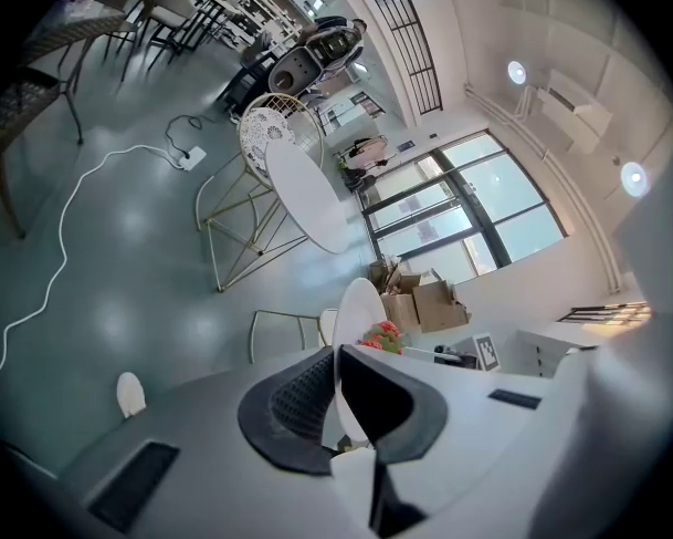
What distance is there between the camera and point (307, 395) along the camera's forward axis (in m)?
0.08

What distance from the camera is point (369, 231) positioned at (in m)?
4.11

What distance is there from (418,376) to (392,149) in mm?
5235

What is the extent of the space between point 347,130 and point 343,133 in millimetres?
167

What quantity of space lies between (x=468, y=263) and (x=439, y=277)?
1.02 m

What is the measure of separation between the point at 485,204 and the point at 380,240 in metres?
2.59

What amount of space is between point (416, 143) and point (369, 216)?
95.87 inches

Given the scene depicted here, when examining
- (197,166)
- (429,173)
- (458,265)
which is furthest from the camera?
(429,173)

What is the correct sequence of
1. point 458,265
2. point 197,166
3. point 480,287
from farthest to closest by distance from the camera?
point 458,265
point 480,287
point 197,166

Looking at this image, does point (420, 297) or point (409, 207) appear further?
point (409, 207)

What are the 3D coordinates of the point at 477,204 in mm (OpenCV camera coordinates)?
(3136, -1423, 2919)

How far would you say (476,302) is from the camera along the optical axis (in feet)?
8.30

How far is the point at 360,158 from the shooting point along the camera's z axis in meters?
3.79

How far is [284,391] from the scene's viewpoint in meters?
0.06

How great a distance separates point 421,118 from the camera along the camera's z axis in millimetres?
3557

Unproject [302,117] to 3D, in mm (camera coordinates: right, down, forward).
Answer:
(-845, -3766, 3243)

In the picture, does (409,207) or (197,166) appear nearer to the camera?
(197,166)

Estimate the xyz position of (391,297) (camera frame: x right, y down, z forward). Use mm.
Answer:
(826, 416, 2429)

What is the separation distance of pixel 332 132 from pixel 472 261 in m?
5.04

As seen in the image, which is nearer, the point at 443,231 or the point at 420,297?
the point at 420,297

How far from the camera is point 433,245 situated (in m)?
3.37

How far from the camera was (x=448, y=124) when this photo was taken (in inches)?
125.61

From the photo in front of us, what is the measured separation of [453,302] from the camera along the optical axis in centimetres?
231.6
